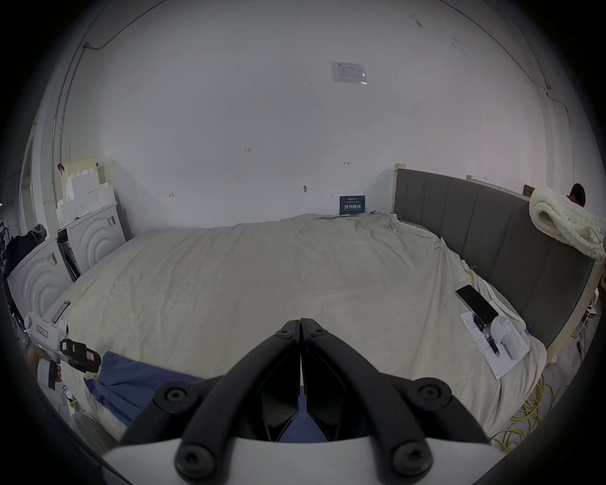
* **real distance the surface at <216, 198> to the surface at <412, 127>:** 1.447 meters.
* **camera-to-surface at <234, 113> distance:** 0.874 meters.
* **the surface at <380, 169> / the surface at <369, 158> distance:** 0.105 meters.
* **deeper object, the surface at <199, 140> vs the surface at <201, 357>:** The surface at <199, 140>.
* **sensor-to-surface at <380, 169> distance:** 1.060 meters.
